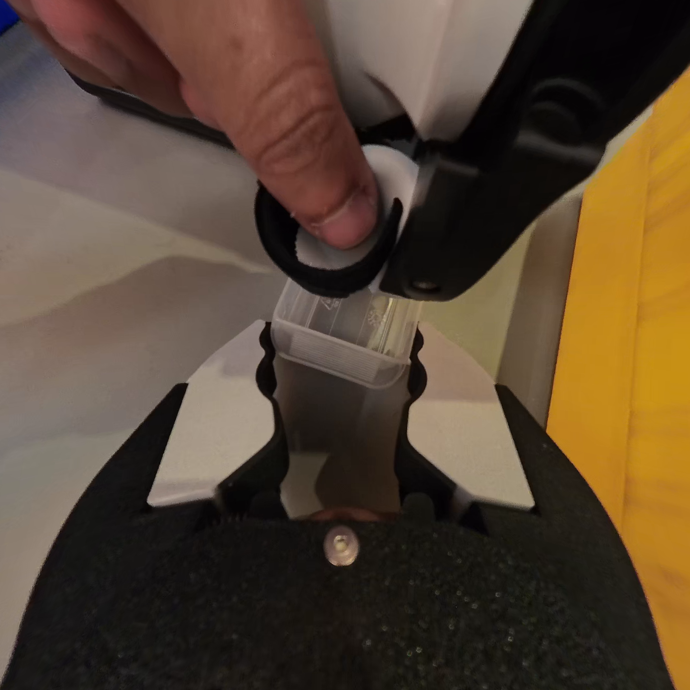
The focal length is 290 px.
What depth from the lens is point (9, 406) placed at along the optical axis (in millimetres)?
142

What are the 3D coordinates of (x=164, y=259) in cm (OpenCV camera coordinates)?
(-10.6, -5.0, 17.1)

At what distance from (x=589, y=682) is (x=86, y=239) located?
0.251 metres

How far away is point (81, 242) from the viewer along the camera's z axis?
17.0 cm

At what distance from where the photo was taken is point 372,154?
63 millimetres

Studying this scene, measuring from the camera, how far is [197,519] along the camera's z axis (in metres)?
0.056

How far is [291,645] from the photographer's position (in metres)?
0.039

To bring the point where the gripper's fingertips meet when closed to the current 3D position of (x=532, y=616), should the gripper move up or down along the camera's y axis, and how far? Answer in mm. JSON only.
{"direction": "down", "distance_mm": 49}

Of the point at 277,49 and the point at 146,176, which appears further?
the point at 146,176

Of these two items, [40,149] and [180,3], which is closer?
[180,3]

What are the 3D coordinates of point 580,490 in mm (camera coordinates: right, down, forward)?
(50, 31, 62)

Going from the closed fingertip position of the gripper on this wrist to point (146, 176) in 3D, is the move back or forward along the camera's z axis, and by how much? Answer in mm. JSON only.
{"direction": "forward", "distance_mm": 44}

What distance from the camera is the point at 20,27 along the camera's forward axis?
0.218 meters

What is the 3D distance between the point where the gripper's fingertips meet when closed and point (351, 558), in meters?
0.105

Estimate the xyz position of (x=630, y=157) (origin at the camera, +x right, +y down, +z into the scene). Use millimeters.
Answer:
(161, -106, 163)

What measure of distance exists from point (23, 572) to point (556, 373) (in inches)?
10.65

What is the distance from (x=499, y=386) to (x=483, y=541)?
5.1 cm

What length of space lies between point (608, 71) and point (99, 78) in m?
0.097

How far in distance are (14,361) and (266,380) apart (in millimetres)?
153

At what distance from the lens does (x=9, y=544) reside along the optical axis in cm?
12.5

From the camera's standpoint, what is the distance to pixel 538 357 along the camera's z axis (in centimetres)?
16.8

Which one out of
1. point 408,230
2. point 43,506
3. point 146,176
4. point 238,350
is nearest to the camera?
point 408,230

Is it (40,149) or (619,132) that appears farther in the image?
(40,149)

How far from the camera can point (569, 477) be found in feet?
0.211

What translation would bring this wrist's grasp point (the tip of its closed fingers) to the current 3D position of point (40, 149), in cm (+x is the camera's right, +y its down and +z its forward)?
(-19.6, -11.7, 4.4)

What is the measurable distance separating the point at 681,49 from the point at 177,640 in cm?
9.0

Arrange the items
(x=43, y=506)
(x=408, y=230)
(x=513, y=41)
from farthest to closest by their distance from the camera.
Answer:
(x=43, y=506)
(x=408, y=230)
(x=513, y=41)
